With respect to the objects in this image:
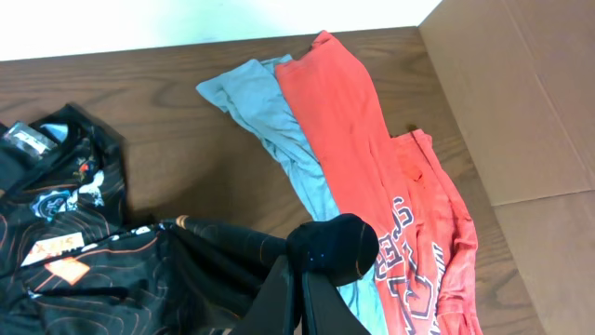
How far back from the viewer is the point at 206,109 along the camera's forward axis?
0.485 metres

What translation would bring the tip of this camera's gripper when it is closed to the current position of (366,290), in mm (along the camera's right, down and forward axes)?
(108, 152, 355)

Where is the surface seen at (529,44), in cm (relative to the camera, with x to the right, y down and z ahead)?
(36.3, -18.9, 46.2)

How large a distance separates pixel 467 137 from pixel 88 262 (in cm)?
66.9

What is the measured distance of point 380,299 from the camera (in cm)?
45.5

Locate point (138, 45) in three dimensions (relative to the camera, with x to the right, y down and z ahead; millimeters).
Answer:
(-246, -191, 474)

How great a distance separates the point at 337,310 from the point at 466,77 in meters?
0.633

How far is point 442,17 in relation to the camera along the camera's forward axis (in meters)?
0.595

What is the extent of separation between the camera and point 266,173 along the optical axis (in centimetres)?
48.3

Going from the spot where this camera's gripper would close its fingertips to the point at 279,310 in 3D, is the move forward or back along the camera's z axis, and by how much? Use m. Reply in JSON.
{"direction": "back", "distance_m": 0.031}

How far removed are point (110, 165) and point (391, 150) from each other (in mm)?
446

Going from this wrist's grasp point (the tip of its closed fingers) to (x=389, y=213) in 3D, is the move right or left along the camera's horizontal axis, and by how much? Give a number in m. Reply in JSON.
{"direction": "right", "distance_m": 0.154}

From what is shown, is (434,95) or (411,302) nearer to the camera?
(411,302)

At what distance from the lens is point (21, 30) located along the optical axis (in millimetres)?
388

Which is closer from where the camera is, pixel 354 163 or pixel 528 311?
pixel 354 163

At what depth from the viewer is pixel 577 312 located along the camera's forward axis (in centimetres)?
48.4

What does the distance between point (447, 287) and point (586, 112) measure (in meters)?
0.323

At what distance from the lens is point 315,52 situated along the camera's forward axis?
550mm

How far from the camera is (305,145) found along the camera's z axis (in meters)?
0.494

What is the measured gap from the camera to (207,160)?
0.464 meters

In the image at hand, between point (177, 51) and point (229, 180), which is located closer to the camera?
point (229, 180)

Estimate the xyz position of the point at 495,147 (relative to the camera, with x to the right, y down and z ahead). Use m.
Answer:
(0.368, -0.034, 0.551)

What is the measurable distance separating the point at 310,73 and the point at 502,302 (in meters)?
0.531

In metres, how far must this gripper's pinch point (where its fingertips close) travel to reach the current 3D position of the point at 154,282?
0.361

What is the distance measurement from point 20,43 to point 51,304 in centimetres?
34.5
